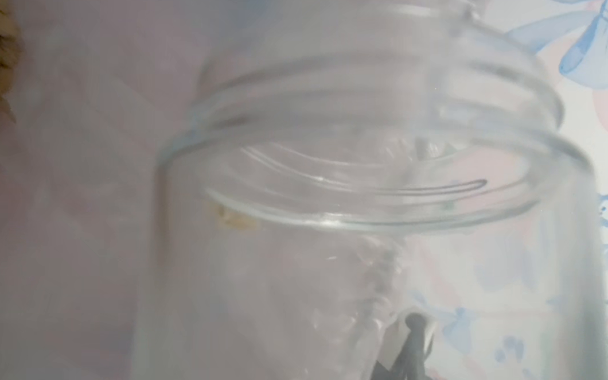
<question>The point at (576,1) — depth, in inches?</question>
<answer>13.8 inches from the camera.</answer>
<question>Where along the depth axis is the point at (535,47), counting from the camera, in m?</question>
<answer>Depth: 0.389 metres.</answer>
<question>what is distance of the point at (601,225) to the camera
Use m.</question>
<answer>I'd say 0.440 metres.</answer>
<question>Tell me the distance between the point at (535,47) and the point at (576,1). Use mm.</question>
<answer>approx 51 millimetres</answer>
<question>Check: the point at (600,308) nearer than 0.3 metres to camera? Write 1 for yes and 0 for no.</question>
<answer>0</answer>
